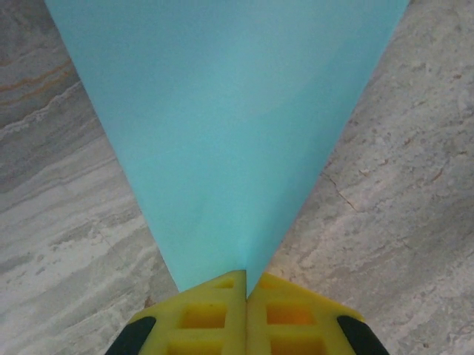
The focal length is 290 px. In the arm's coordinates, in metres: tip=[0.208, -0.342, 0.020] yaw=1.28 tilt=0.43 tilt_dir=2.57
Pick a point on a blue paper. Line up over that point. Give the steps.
Blue paper: pixel (224, 100)
Spot straight below the gripper: (243, 281)
Offset right in the image ~ -0.005 m
Offset up in the image ~ 0.060 m
Image right, in the arm's axes = (cos(yaw), sin(yaw)) = (cos(1.28), sin(1.28)) = (0.287, 0.958)
Image up, in the arm's axes = (-sin(yaw), cos(yaw)) = (-0.958, 0.287)
Move = offset right * image right + offset up * image up = -0.005 * (0.287, 0.958) + 0.060 * (-0.958, 0.287) = (-0.059, 0.012) m
Goal = tip + move = (0.208, -0.342) + (-0.059, 0.012) = (0.149, -0.330) m
Distance to move = sqrt((-0.059)**2 + 0.012**2) = 0.060 m
Lined up before moving (within 0.02 m)? 0.060 >= 0.02, so no
